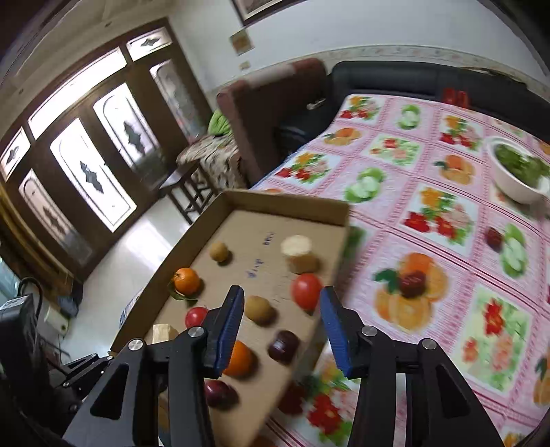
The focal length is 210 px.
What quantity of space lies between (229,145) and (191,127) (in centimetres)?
151.3

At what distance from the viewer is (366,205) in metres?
0.273

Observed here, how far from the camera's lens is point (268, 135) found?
1309mm

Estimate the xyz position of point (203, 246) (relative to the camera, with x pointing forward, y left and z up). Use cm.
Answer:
(30.5, 11.6, -1.4)

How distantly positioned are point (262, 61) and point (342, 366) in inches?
99.58

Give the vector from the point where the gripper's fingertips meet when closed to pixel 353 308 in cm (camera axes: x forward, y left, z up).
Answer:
(6.1, -7.0, -3.3)

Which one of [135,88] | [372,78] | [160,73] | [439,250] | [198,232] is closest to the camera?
[439,250]

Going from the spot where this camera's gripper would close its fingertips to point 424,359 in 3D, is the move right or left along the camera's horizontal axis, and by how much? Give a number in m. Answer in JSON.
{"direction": "right", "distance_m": 0.052}

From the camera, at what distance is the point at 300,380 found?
15.8 centimetres

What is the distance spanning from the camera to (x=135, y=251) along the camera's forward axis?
6.571 ft

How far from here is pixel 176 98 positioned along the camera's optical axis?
231.3cm

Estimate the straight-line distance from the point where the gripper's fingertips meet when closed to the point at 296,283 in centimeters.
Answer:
6.7

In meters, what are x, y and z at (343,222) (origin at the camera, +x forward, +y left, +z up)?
(0.253, -0.078, 0.018)

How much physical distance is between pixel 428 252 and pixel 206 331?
23.2 centimetres

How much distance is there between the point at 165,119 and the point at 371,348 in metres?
3.267

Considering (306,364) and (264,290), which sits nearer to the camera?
(306,364)

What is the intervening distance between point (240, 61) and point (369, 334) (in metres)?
2.799

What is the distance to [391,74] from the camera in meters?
0.926

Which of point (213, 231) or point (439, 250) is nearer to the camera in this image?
point (439, 250)

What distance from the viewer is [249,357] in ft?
0.542

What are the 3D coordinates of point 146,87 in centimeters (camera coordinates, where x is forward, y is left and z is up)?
(189.0, 179.7, 200.6)

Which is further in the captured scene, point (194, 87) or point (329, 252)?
point (194, 87)

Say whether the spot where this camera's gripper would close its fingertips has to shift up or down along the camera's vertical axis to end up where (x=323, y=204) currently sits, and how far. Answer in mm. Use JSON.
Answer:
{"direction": "up", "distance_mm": 76}

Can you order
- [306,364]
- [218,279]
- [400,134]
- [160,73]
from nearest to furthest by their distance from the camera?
[306,364] < [218,279] < [400,134] < [160,73]

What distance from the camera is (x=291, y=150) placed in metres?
1.319

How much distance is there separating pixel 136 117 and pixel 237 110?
6.842 ft

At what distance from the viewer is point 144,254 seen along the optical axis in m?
1.875
